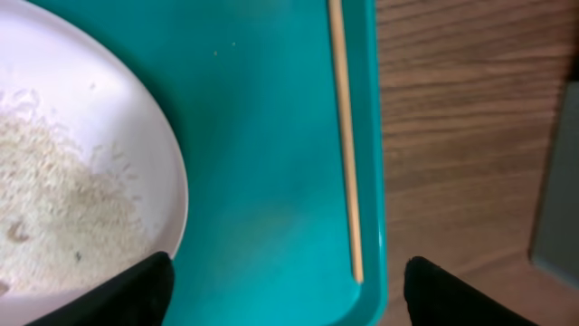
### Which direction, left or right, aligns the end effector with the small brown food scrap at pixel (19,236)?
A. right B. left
B. left

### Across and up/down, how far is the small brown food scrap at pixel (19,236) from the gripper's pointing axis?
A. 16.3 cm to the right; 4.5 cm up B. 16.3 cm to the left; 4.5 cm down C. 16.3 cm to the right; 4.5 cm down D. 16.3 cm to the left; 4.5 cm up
B. 16.3 cm to the left; 4.5 cm down

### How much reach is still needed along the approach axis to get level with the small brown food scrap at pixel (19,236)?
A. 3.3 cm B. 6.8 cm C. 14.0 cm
B. 6.8 cm

